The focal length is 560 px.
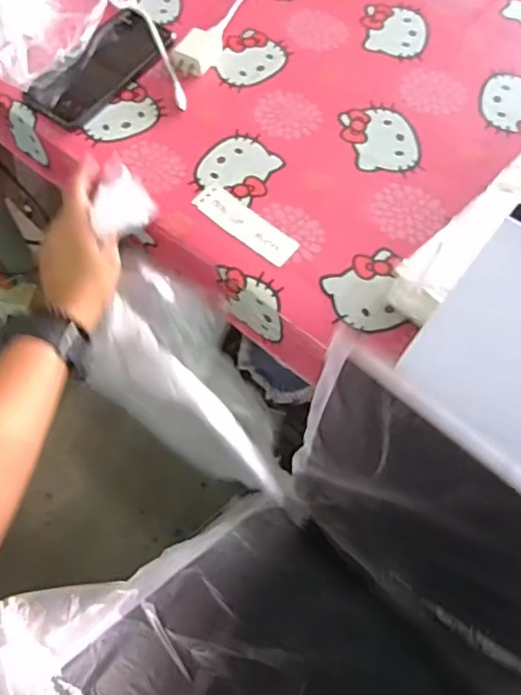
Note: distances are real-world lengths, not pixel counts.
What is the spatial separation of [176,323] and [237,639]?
0.879 ft

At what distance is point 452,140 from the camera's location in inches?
22.05

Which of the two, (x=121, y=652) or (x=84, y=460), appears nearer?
(x=121, y=652)

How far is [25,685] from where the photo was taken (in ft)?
0.659

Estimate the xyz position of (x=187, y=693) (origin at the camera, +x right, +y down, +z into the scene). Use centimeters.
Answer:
(-3.2, 15.1, 23.8)

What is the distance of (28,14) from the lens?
58.9cm

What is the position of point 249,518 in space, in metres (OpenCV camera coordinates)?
(-0.010, 0.132, 0.424)

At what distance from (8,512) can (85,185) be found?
0.273 metres

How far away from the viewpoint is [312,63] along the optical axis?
23.58 inches

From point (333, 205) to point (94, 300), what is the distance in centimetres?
23.5

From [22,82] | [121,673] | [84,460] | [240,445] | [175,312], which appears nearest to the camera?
[121,673]

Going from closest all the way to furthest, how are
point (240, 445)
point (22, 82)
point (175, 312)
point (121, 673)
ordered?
point (121, 673) < point (240, 445) < point (175, 312) < point (22, 82)

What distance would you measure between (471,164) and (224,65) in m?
0.270

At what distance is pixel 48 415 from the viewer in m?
0.421

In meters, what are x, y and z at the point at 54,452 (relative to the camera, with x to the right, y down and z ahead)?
(-0.468, 0.239, 1.219)

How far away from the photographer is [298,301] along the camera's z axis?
18.95 inches

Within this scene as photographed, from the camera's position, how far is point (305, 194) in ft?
1.729

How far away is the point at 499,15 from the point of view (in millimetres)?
637

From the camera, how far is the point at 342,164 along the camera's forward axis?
0.543 metres

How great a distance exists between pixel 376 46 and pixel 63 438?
998 mm

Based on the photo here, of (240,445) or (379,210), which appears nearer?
(240,445)

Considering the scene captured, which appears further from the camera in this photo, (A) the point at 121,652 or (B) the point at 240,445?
(B) the point at 240,445

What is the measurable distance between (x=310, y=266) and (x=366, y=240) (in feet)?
0.193
